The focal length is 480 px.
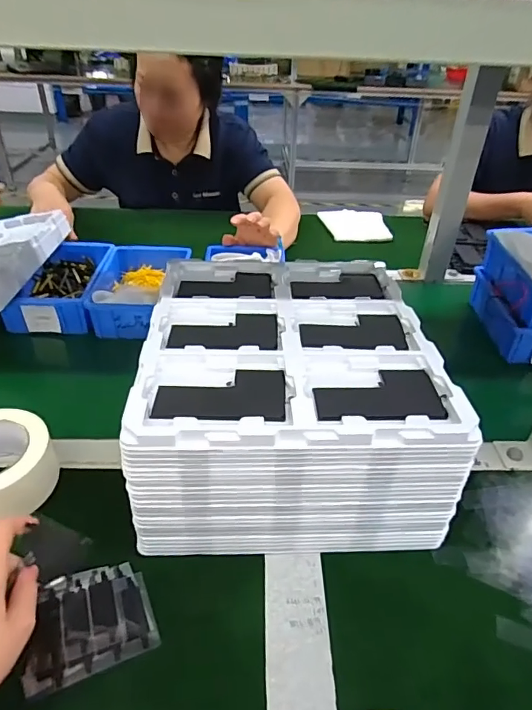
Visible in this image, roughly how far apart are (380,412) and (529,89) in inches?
41.36

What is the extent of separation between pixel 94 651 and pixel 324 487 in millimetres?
212

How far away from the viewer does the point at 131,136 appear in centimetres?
104.3

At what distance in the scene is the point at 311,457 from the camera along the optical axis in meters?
0.368

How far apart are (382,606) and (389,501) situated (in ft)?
0.280

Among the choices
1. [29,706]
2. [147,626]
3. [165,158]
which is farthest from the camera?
[165,158]

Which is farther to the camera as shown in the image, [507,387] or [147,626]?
[507,387]

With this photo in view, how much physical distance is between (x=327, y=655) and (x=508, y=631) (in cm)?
15.2

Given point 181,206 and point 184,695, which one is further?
point 181,206

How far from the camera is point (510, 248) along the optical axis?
699 mm

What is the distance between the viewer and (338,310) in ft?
1.703

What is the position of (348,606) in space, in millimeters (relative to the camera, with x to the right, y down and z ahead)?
(68, 209, 396)

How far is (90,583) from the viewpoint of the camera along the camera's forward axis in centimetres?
40.0

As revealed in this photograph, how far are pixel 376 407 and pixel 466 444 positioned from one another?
0.073m

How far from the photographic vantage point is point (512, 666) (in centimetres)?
36.7

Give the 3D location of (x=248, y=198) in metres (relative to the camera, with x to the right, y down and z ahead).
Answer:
(-0.040, -0.360, 1.096)

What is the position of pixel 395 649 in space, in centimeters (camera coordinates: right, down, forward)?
(10.1, 22.9, 37.3)

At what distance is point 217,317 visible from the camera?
0.502 meters

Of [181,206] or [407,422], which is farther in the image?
[181,206]

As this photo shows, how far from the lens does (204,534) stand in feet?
1.332

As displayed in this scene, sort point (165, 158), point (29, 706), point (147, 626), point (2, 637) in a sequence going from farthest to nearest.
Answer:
1. point (165, 158)
2. point (147, 626)
3. point (29, 706)
4. point (2, 637)

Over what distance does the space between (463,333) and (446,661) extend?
578 mm

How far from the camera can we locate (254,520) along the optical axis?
40.4 cm
